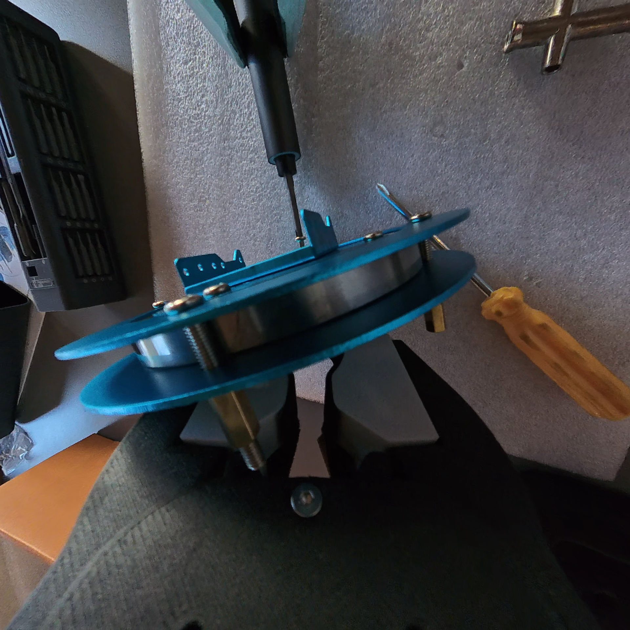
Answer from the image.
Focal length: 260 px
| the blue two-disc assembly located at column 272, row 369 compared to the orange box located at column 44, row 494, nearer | The blue two-disc assembly. |
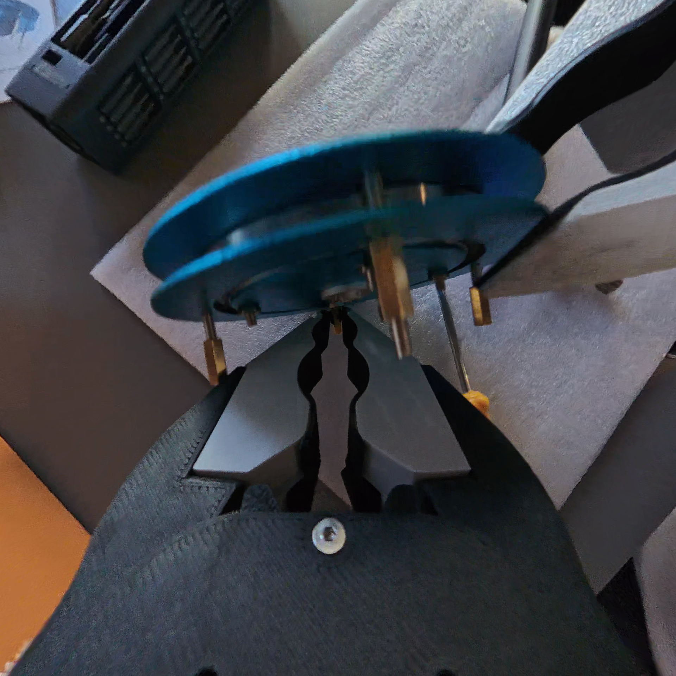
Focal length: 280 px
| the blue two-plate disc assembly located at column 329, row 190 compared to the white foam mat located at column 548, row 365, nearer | The blue two-plate disc assembly. |
